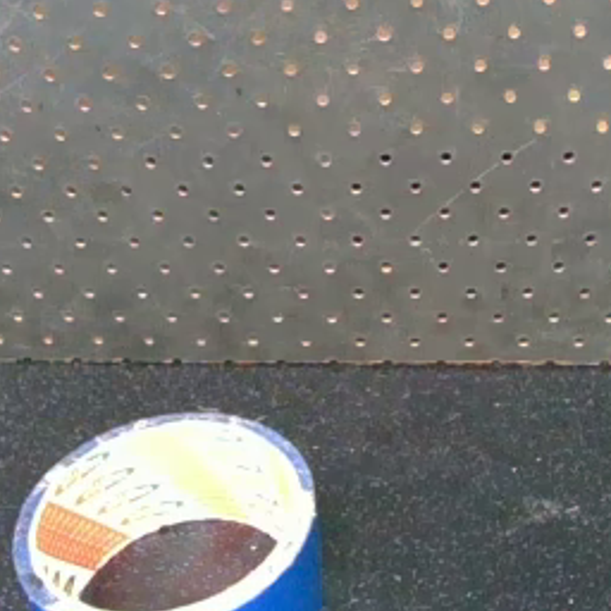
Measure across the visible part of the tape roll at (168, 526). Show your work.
Actual size ≈ 8.8 cm
Edges: (15, 558), (318, 558)
Size in the image = 318 − 15 = 303 px
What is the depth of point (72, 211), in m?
0.36
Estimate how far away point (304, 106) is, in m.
0.33
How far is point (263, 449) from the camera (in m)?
0.27
